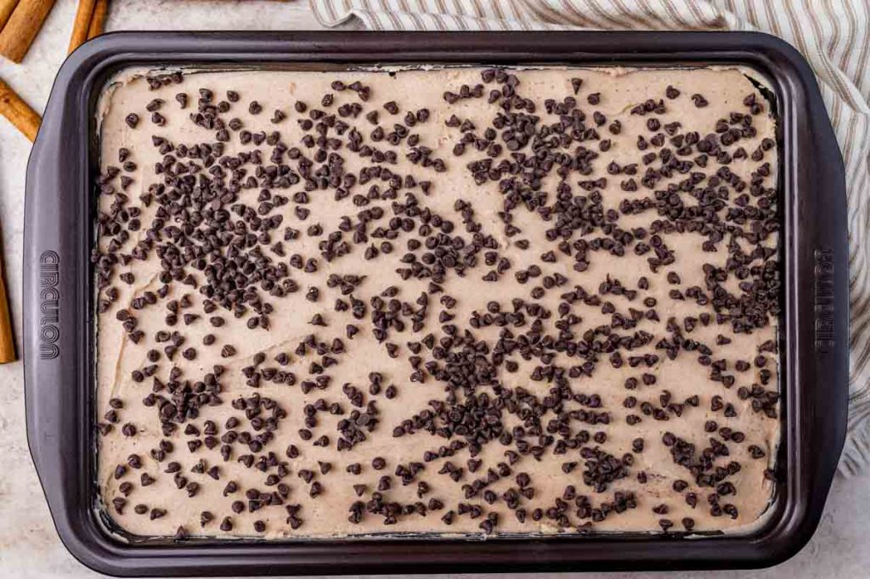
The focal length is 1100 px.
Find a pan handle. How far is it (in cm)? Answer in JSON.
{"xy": [818, 288], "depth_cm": 53.1}
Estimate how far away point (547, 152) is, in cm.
53.4
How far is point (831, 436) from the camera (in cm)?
53.3
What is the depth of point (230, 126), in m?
0.533
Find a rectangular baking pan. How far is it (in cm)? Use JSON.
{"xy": [72, 306], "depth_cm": 52.7}
